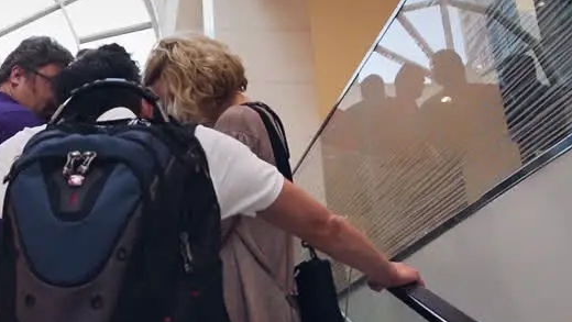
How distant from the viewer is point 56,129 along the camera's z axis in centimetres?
108

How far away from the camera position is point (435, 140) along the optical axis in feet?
9.27

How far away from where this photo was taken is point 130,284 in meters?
0.90

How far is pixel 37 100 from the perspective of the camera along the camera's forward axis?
1822 millimetres

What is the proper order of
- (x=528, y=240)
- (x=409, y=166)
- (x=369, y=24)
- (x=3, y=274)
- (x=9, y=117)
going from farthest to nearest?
(x=369, y=24), (x=409, y=166), (x=528, y=240), (x=9, y=117), (x=3, y=274)

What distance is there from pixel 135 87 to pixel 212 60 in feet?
2.34

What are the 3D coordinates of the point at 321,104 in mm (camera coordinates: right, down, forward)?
(446, -843, 10116)

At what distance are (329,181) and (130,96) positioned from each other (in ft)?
8.30

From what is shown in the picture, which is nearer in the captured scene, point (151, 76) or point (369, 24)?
point (151, 76)

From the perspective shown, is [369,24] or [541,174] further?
[369,24]

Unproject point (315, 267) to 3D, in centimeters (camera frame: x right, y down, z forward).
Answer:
(7, 29, 167)

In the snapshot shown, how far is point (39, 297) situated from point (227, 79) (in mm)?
1142

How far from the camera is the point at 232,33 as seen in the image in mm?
6022

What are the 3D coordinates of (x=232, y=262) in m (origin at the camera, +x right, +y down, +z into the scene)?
(-0.15, 0.27, 1.57)

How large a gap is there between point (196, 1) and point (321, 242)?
7.99 m

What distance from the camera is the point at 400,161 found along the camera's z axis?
306 centimetres

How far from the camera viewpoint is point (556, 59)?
7.38 feet

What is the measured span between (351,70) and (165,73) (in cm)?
755

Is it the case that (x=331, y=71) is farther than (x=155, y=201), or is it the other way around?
(x=331, y=71)

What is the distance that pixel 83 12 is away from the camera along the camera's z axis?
43.8 feet

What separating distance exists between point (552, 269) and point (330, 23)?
603cm

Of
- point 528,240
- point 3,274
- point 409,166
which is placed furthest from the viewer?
point 409,166

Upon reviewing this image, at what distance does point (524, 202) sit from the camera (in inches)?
89.5
